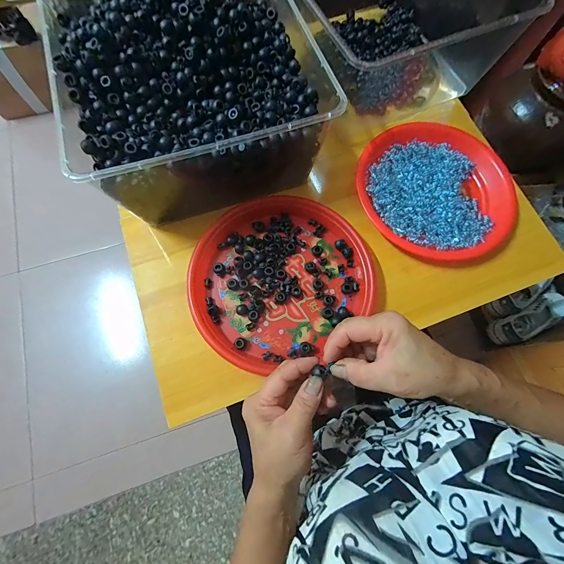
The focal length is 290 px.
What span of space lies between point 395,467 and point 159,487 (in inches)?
31.25

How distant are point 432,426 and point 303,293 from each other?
207 mm

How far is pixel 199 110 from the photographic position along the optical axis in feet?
1.116

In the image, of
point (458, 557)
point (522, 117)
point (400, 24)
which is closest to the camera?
point (458, 557)

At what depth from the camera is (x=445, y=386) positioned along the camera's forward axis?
22.9 cm

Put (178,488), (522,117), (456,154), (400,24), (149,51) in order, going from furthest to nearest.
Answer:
(522,117)
(178,488)
(400,24)
(456,154)
(149,51)

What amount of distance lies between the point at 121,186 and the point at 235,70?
0.208 m

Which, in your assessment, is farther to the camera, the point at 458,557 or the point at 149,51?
the point at 149,51

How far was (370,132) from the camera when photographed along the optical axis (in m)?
0.483

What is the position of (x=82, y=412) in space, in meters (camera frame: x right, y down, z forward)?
(-0.645, 0.422, 0.926)

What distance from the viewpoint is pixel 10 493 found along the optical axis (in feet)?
2.485

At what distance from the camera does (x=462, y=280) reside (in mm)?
414

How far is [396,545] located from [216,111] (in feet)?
1.348

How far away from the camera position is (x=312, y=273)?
1.312 feet

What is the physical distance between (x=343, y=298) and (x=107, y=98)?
373 millimetres

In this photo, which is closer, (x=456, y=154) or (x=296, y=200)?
(x=296, y=200)

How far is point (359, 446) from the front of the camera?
1.045 ft

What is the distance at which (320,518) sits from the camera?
20.7cm

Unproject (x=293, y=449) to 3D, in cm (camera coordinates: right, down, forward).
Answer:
(0.9, 13.9, 23.8)

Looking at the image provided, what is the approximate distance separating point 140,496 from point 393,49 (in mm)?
1167

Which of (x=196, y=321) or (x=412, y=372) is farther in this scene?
(x=196, y=321)

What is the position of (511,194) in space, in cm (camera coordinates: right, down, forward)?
(34.5, -13.1, 43.1)

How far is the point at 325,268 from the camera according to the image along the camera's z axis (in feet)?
1.310
